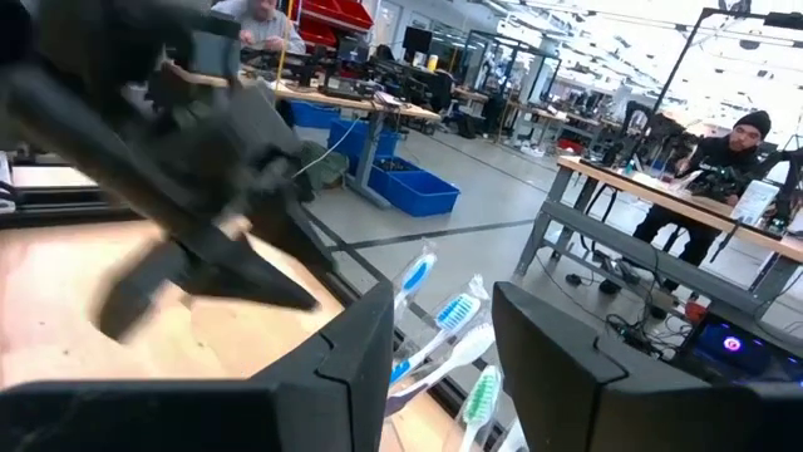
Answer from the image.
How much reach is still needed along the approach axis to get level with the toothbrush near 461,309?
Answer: Roughly 13.4 cm ahead of the tips.
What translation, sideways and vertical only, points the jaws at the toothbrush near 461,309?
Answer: Adjust 2.7 cm to the right and 8.8 cm down.
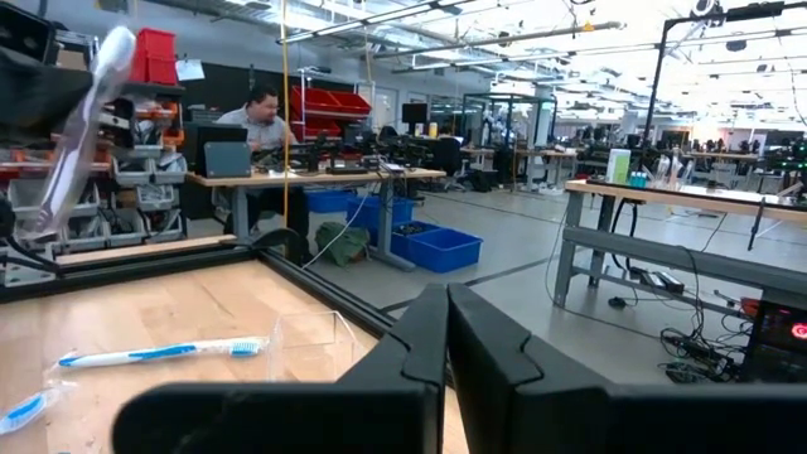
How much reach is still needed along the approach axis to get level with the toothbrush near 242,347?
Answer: Roughly 26.8 cm ahead of the tips.
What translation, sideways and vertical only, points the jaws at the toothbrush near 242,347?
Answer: Adjust 18.6 cm to the left and 21.8 cm down.
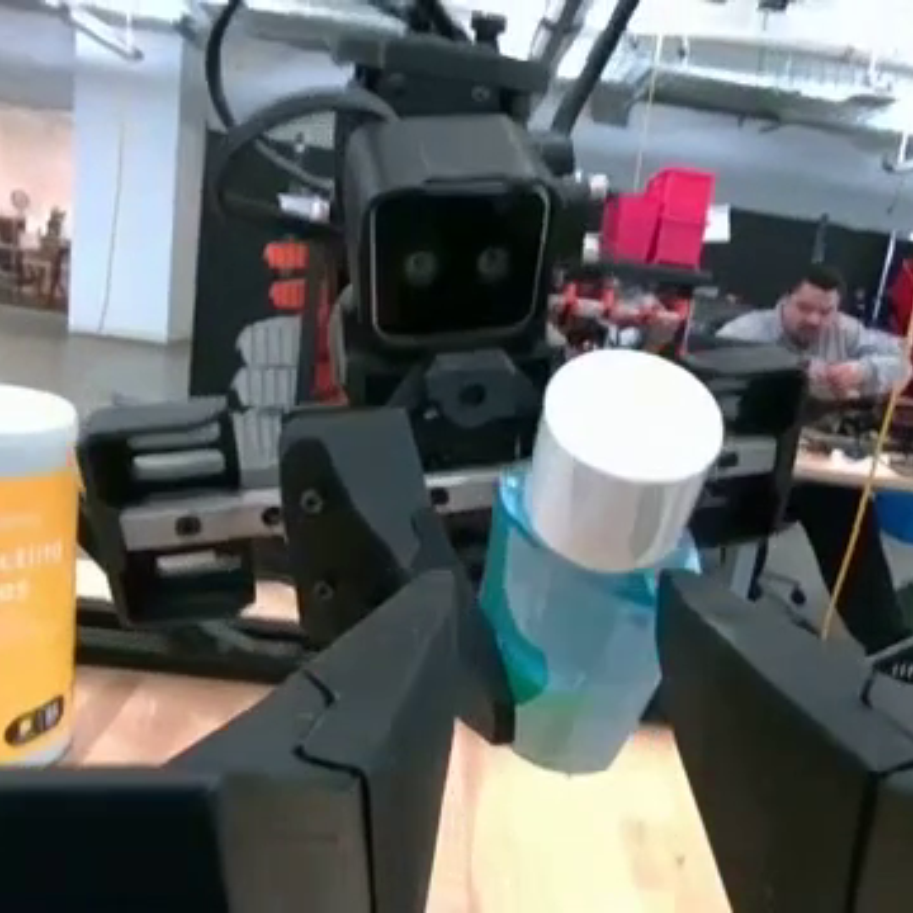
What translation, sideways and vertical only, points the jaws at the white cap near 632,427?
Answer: Adjust 0.9 cm to the right and 2.4 cm up.
